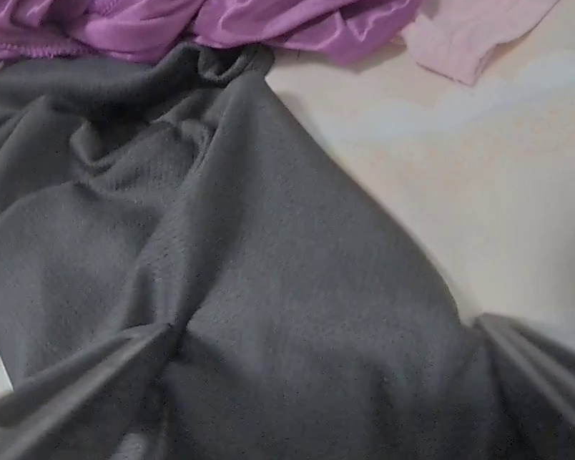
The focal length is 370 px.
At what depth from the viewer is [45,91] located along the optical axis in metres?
0.116

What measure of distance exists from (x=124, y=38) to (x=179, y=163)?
0.199ft

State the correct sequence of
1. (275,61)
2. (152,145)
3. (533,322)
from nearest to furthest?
(533,322) → (152,145) → (275,61)

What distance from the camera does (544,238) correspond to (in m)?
0.079

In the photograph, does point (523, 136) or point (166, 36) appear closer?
point (523, 136)

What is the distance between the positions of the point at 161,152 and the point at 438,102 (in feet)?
0.297

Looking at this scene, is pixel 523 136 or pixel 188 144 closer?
pixel 523 136

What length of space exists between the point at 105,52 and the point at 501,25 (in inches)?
6.01

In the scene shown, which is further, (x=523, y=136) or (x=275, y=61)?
(x=275, y=61)

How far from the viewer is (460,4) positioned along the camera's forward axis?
0.110 metres

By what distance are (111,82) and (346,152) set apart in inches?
3.46

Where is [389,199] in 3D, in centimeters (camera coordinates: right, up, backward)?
(2.8, 0.8, -10.1)

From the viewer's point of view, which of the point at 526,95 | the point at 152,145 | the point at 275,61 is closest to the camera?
the point at 526,95

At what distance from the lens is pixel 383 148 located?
109mm

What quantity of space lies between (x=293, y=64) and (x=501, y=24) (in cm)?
8.2

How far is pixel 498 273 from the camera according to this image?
0.081 metres

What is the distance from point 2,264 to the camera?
0.334 ft

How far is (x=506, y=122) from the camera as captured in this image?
0.094 m

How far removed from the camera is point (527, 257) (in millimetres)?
79

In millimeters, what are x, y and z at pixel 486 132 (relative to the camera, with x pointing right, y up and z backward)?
(58, 26, -96)

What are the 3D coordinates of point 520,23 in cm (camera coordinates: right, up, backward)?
(8.2, 6.9, -10.1)

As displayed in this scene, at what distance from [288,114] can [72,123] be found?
0.077 m

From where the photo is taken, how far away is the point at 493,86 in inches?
3.95
